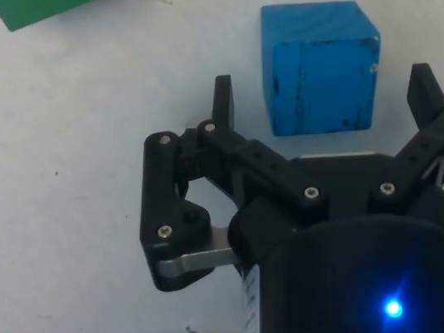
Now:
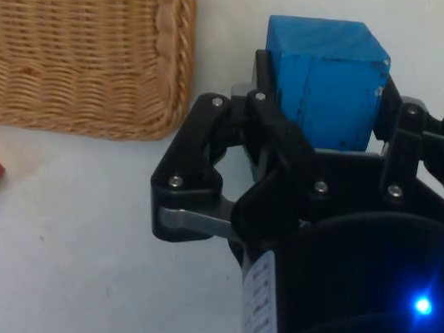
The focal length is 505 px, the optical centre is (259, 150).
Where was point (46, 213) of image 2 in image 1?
out of view
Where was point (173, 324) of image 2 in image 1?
[6, 252]
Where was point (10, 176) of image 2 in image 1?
out of view
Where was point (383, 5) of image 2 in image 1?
out of view
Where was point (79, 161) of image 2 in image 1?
out of view
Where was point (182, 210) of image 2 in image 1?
moved
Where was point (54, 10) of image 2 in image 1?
out of view
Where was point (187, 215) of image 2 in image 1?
moved
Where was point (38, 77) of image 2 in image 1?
out of view
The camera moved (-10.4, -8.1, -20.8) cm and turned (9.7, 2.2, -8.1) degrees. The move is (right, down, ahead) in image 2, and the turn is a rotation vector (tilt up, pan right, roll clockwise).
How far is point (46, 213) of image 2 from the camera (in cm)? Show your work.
Match in image 1: out of view, so can't triangulate
Estimated depth ≈ 46.5 cm
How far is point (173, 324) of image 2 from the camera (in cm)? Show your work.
Match in image 1: (6, 252)
Lens distortion: small
Without the rotation = (6, 252) rotated by (-9.7, -2.2, 8.1) degrees = (-50, 306)
Disparity in x = -50 - 173 = -223 px
Pixels from centre = -50 - 259 = -309 px
Depth = (focal length × move right - pixels from centre × move ahead) / disparity = (505 × (-10.4) - (-309) × (-20.8)) / (-223) = (-5252 - 6427.2) / (-223) = -11679.2 / (-223) = 52.4 cm
